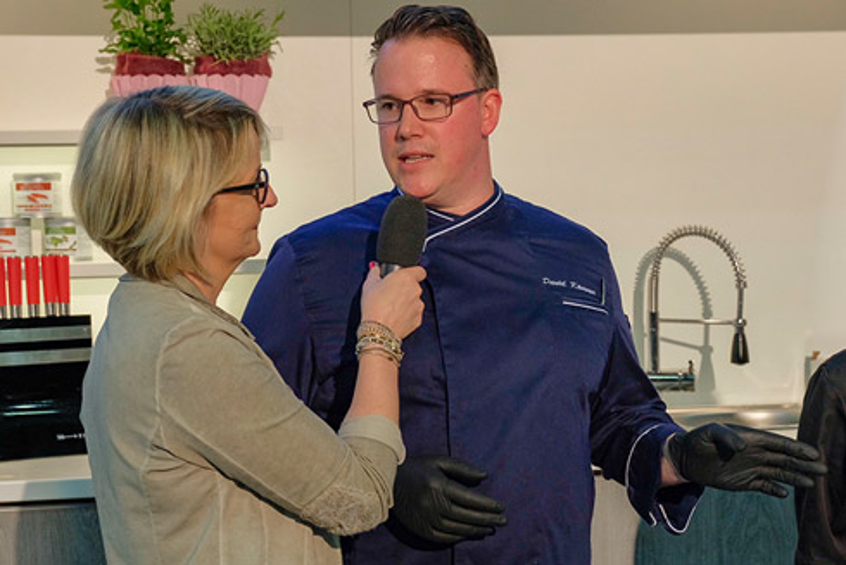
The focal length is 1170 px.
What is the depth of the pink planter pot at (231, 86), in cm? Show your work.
Endpoints: (191, 75), (262, 105)
Physical size ≈ 17.1 cm
Apparent size = √((262 − 191)² + (105 − 75)²) = 77 px
Distance from the camera = focal length × physical size / apparent size = 1170 × 17.1 / 77 = 259.8 cm
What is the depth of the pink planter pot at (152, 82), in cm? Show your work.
Endpoints: (109, 84), (190, 84)
Physical size ≈ 17.8 cm
Apparent size = 190 − 109 = 81 px
Distance from the camera = focal length × physical size / apparent size = 1170 × 17.8 / 81 = 257.1 cm
